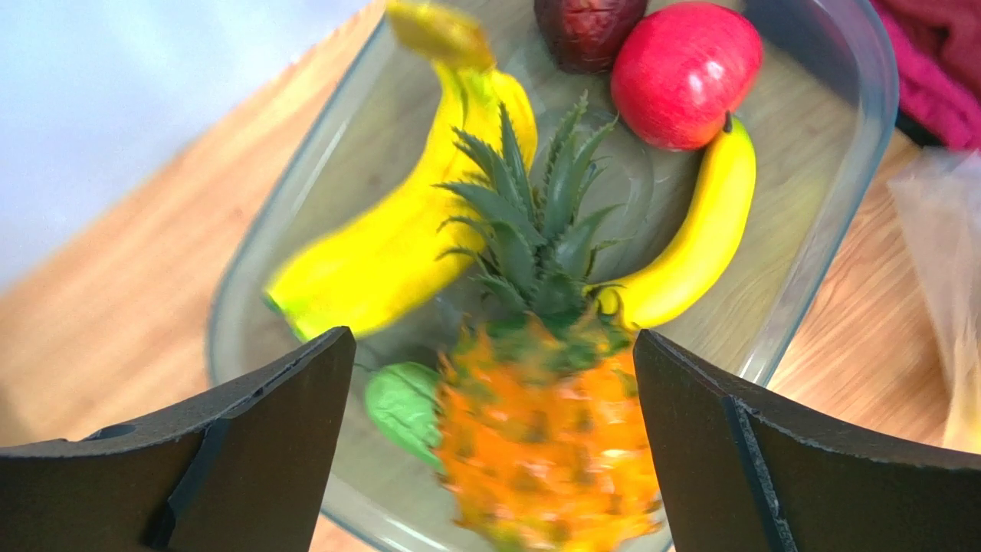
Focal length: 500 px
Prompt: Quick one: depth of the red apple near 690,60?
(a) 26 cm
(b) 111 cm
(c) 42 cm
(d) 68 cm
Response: a

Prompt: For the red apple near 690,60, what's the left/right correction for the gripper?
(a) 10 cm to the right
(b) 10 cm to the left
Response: a

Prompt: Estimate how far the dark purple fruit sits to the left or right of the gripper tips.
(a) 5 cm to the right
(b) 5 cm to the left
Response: a

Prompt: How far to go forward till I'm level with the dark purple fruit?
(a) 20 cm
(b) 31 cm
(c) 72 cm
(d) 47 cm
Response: a

